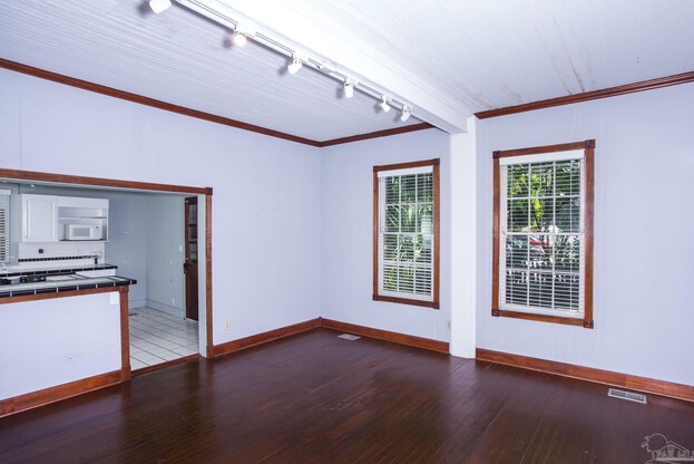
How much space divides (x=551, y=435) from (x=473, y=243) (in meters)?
2.22

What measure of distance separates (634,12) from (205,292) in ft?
15.3

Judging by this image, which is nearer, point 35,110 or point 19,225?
point 35,110

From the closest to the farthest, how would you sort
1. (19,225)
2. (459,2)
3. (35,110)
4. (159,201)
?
1. (459,2)
2. (35,110)
3. (19,225)
4. (159,201)

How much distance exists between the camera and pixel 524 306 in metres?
4.43

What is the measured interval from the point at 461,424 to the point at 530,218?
7.75ft

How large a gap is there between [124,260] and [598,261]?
7491 millimetres

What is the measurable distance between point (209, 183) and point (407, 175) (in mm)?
2552

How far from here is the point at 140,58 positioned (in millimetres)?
3185

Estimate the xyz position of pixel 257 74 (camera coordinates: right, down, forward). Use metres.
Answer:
(-0.79, -1.39, 3.49)

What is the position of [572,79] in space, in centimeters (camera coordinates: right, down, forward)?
(208, -140, 365)

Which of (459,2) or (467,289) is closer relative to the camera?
(459,2)

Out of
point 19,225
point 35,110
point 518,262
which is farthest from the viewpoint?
point 19,225

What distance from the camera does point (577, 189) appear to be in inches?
161

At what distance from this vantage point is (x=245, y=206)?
5.18 m

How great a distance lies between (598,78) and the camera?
3.61 meters

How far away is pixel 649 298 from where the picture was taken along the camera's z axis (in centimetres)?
372

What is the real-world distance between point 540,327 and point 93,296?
4606 millimetres

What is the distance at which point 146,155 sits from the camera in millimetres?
4171

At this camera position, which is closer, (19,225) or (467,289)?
(467,289)

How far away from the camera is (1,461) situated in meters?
2.62

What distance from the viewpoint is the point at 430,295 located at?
16.9ft

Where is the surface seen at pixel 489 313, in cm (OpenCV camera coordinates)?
(167, 96, 462)
